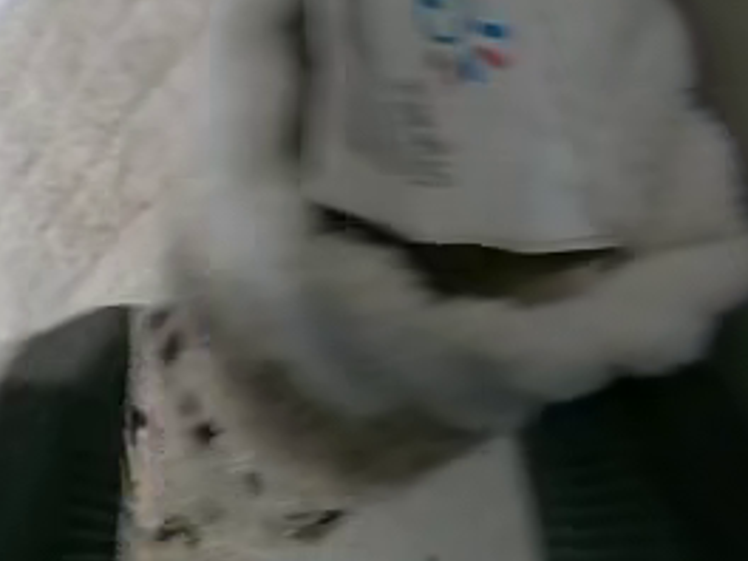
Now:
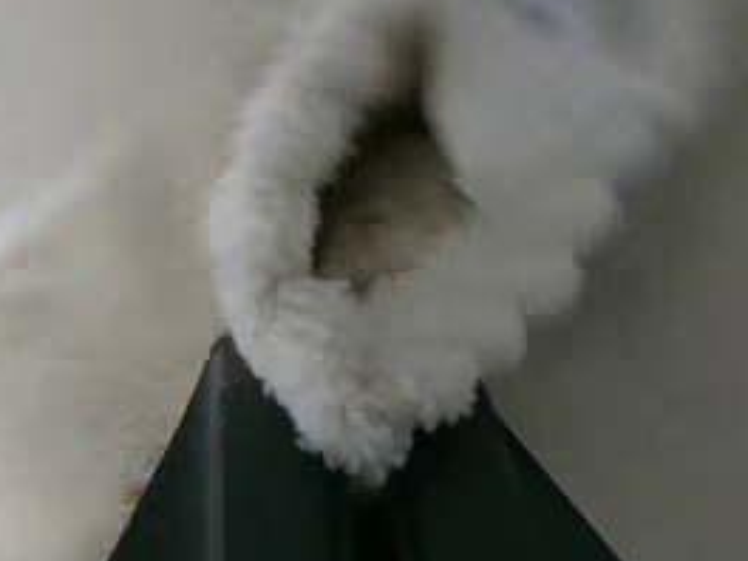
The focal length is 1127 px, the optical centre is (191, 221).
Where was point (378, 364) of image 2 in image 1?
moved
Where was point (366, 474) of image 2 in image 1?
moved
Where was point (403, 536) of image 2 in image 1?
on the gripper
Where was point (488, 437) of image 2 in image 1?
on the gripper
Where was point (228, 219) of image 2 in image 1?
moved
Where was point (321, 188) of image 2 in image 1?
on the gripper
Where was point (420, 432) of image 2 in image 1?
on the gripper
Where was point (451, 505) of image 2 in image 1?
on the gripper
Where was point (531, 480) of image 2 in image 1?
on the gripper
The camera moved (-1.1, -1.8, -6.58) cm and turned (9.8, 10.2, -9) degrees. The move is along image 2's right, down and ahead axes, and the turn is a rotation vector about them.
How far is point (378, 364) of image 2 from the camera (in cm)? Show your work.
Same point in image 1: it moved, so can't triangulate
Depth by eye ≈ 7.2 cm
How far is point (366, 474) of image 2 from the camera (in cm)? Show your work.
Same point in image 1: it moved, so can't triangulate
Depth by eye ≈ 6.8 cm
